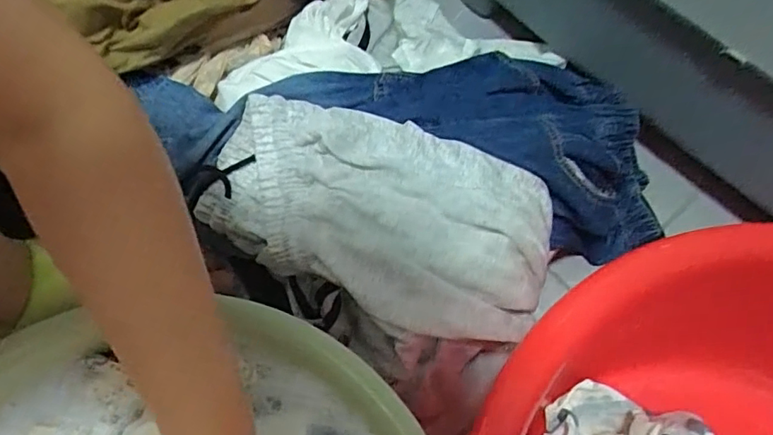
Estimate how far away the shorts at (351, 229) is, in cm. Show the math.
Endpoints: (219, 152), (541, 291)
Physical span ≈ 29.0 cm
Span in the image = √((541 − 219)² + (291 − 152)²) = 351 px
Focal length ≈ 540 px
Distance = focal length × physical span / span in the image = 540 × 29.0 / 351 = 44.6 cm
